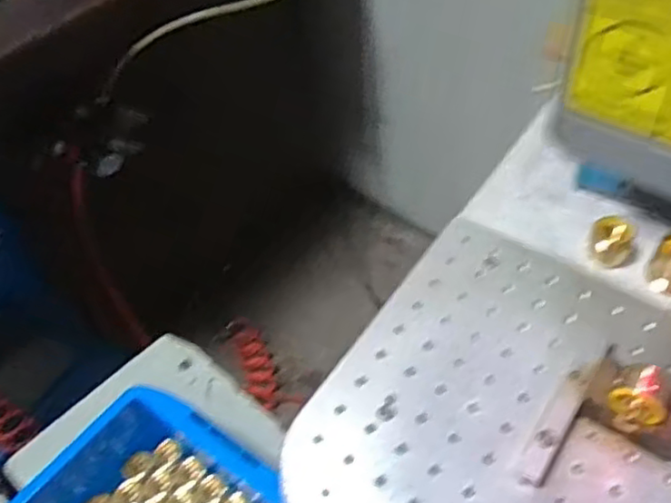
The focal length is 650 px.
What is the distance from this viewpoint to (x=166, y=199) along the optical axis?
3.493 ft

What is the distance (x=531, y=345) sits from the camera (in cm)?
45.6

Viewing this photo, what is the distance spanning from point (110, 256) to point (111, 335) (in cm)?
16.3

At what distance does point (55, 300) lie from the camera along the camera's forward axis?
104.3 centimetres

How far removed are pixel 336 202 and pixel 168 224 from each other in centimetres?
37.3

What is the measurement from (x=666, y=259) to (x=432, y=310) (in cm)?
18.2

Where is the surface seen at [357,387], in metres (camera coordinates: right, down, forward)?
(0.015, 0.092, 0.441)

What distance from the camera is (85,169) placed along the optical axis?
91.2cm

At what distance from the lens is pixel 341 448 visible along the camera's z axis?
1.371 ft

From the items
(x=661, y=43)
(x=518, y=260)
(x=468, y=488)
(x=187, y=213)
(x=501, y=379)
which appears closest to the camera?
(x=661, y=43)

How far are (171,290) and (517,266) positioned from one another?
0.788 metres

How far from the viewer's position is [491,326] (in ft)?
1.537

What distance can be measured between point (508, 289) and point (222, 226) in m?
0.772

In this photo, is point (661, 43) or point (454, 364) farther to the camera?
point (454, 364)

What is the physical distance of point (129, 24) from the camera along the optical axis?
0.839 m

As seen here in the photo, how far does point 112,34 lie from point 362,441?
25.03 inches

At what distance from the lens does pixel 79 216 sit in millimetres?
956

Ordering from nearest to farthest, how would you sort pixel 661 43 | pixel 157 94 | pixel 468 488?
pixel 661 43
pixel 468 488
pixel 157 94

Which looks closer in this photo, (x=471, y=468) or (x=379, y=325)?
(x=471, y=468)

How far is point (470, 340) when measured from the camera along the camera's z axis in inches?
18.20

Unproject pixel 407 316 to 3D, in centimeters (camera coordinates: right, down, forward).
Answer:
(5.3, 4.8, 47.7)

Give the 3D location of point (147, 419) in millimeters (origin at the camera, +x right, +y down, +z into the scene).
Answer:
(-207, 187, 735)

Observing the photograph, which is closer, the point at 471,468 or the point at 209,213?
the point at 471,468
